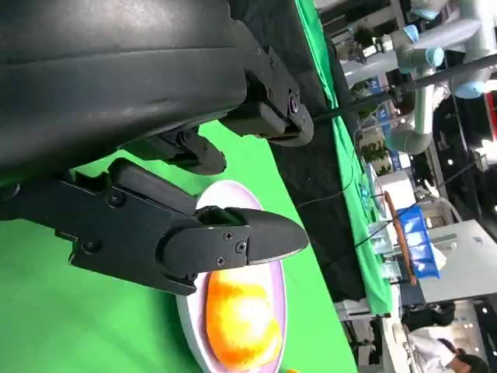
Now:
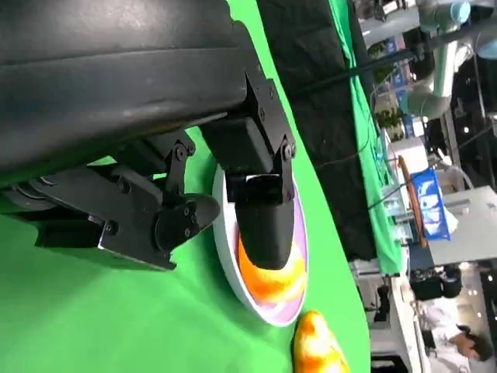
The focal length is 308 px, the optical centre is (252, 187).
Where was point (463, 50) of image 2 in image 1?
[440, 91]
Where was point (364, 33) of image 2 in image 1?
[346, 74]
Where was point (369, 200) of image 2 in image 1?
[355, 238]
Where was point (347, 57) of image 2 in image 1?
[329, 98]
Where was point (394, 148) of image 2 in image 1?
[381, 182]
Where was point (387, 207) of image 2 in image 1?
[374, 244]
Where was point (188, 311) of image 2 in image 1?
out of view
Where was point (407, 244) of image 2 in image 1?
[397, 281]
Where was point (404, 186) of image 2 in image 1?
[390, 222]
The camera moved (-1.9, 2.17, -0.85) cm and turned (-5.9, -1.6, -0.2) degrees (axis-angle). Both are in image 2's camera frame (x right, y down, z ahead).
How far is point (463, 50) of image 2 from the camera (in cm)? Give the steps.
In image 1: (440, 91)
Lens distortion: small
Without the rotation = (440, 91) rotated by (5.9, 1.6, 0.2) degrees = (460, 53)
Disparity in x = 460 − 463 = -3 px, too small to triangulate
Depth by eye ≈ 144.6 cm
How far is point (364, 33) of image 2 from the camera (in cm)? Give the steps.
In image 1: (346, 74)
Lens distortion: small
Without the rotation = (346, 74) rotated by (5.9, 1.6, 0.2) degrees = (360, 36)
Disparity in x = 360 − 364 = -4 px, too small to triangulate
Depth by eye ≈ 147.7 cm
